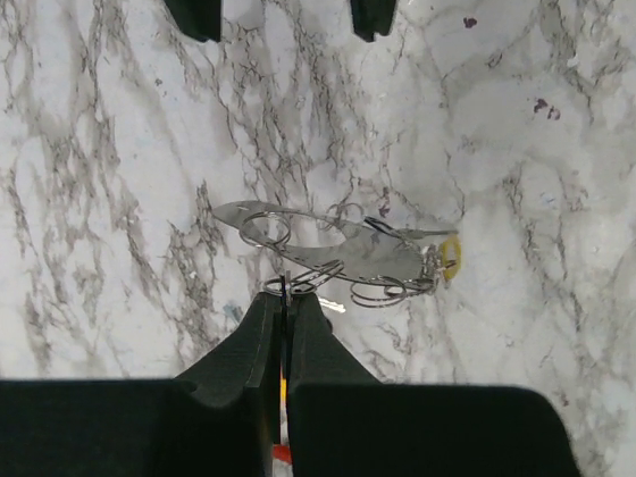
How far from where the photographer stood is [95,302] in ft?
1.571

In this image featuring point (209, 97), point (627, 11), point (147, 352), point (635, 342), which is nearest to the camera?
point (627, 11)

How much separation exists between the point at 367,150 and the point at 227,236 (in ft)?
0.498

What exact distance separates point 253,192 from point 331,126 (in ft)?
0.297

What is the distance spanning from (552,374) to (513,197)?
0.459 feet

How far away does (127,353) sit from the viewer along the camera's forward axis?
1.555 ft

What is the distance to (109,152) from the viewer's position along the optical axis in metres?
0.447

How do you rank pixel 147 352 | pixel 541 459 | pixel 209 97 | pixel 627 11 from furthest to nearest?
1. pixel 147 352
2. pixel 209 97
3. pixel 627 11
4. pixel 541 459

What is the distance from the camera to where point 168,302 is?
17.62 inches

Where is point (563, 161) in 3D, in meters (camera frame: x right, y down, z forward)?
(0.176, -0.055, 0.320)

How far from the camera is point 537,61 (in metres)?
0.317

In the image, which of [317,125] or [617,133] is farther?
[317,125]

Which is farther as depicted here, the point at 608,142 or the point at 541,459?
the point at 608,142

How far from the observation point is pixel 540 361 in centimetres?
34.3

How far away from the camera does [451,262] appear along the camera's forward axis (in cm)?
35.4

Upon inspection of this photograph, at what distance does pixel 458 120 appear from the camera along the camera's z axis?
0.339 metres

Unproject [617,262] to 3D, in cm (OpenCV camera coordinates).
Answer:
(21.4, 1.7, 31.8)

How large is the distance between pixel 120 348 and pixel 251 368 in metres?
0.453

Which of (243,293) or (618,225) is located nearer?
(618,225)

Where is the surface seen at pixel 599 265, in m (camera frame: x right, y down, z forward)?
(0.203, 0.019, 0.322)

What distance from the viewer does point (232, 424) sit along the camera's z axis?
4.4 cm

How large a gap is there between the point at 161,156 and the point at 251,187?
10.0cm

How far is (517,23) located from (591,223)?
15.2 cm
